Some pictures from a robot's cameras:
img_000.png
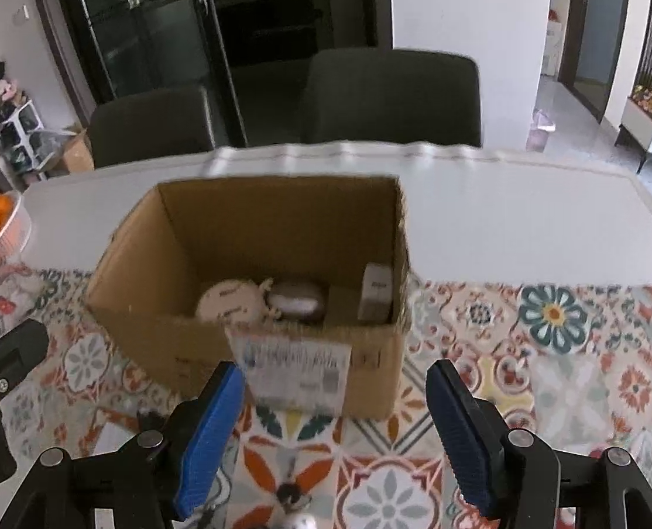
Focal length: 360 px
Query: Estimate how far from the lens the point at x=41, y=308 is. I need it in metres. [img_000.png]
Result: around 0.437 meters
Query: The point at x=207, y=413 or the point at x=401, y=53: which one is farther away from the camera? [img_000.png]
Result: the point at x=401, y=53
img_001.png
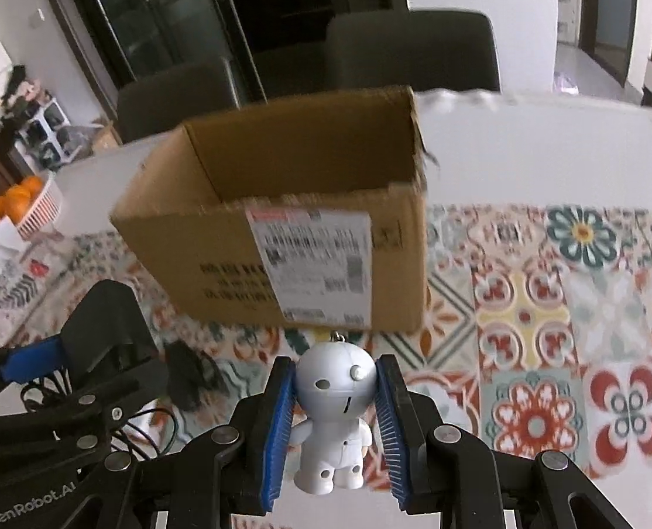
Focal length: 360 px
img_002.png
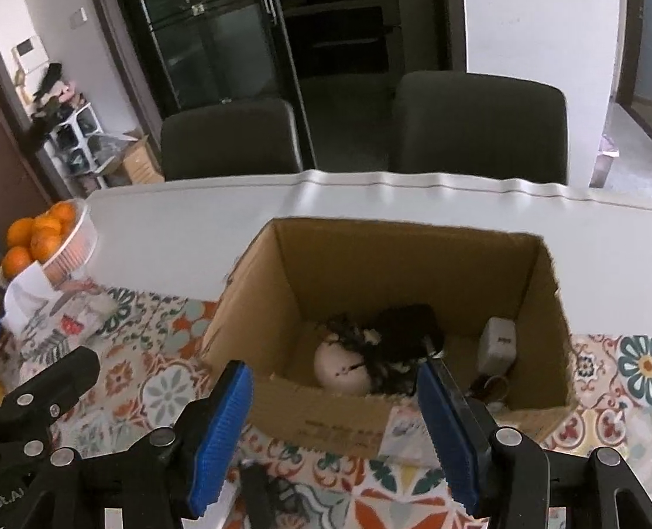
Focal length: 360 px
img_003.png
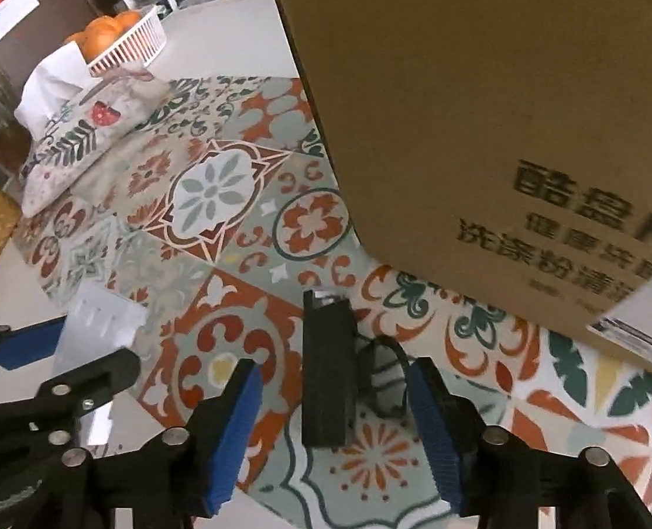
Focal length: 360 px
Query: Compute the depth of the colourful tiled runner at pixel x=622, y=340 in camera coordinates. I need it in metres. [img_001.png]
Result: around 0.242 meters
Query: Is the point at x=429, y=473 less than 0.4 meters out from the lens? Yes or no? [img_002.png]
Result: yes
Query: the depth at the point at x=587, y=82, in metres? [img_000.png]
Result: around 2.492 meters
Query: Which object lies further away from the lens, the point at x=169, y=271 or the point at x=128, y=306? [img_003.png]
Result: the point at x=169, y=271
